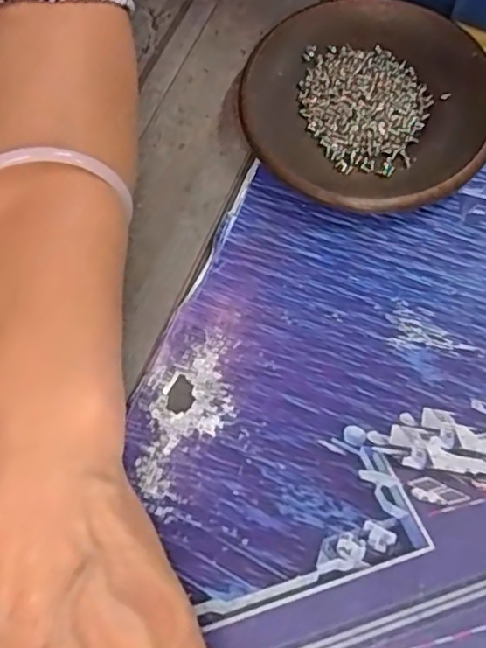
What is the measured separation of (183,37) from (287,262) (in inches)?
5.43

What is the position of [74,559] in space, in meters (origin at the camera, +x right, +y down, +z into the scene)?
(-0.049, 0.067, 0.201)

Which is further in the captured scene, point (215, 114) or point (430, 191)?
point (215, 114)

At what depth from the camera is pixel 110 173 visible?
23.9 centimetres

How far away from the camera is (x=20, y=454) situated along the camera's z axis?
20.5 cm

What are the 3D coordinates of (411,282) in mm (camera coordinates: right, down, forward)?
(70, -17, 259)

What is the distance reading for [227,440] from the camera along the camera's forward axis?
247 millimetres

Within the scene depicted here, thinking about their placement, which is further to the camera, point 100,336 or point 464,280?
point 464,280

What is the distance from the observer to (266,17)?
0.308 m

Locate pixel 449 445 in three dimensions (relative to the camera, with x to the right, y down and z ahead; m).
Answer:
(0.077, 0.044, 0.240)

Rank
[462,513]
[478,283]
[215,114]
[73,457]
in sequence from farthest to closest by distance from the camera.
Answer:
[215,114]
[478,283]
[462,513]
[73,457]

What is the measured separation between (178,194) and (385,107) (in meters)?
0.101

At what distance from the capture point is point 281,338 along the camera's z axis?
0.258 meters

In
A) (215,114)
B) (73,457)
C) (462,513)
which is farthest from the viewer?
(215,114)

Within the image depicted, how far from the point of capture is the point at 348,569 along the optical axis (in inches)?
9.14

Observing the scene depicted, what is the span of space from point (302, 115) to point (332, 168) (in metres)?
0.032

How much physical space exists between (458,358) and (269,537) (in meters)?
0.097

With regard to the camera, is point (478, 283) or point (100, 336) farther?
point (478, 283)

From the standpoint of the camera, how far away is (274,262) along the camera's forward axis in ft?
0.877

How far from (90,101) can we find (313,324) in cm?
12.6

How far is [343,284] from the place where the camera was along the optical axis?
26.2 cm

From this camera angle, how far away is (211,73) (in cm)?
30.2

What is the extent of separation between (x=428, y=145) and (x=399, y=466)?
13.6 centimetres
